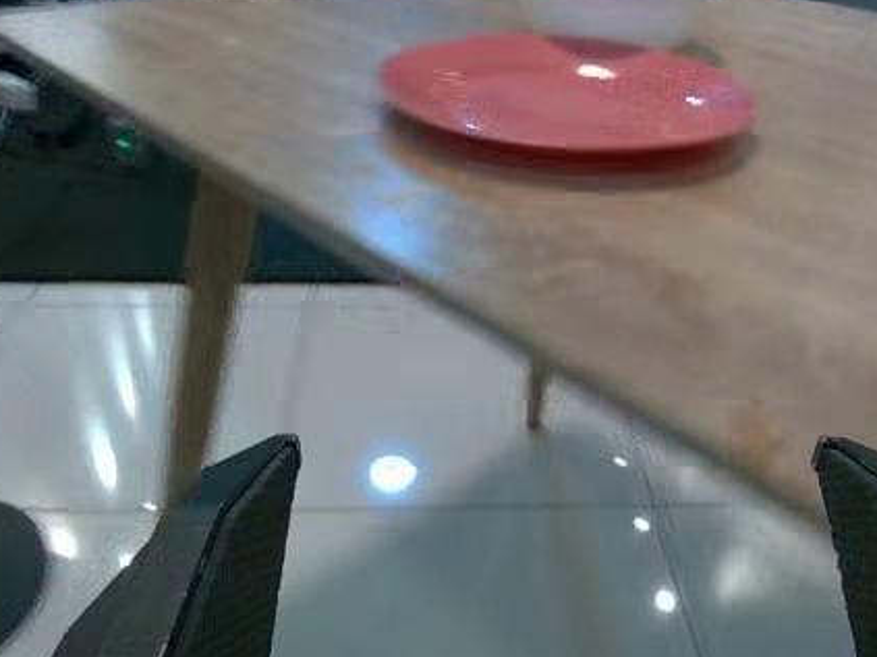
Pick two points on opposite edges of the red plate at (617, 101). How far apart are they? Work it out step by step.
Real span ≈ 18.7 cm
Endpoints: (382, 73), (750, 117)
Span in the image = √((750 − 382)² + (117 − 73)²) = 371 px
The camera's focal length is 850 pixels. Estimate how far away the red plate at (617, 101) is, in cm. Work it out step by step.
Distance from the camera = focal length × real span ÷ span in the image = 850 × 18.7 ÷ 371 = 42.8 cm
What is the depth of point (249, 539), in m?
0.09
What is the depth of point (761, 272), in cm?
30.4
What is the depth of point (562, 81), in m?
0.47
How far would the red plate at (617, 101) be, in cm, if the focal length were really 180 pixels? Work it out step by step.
Distance from the camera = focal length × real span ÷ span in the image = 180 × 18.7 ÷ 371 = 9.1 cm
